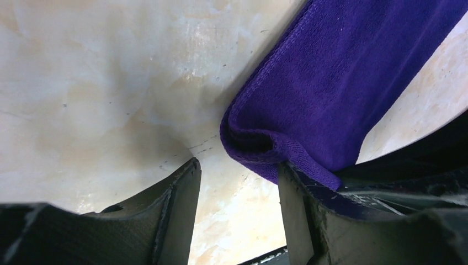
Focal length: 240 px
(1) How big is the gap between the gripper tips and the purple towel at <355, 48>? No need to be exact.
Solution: 11 centimeters.
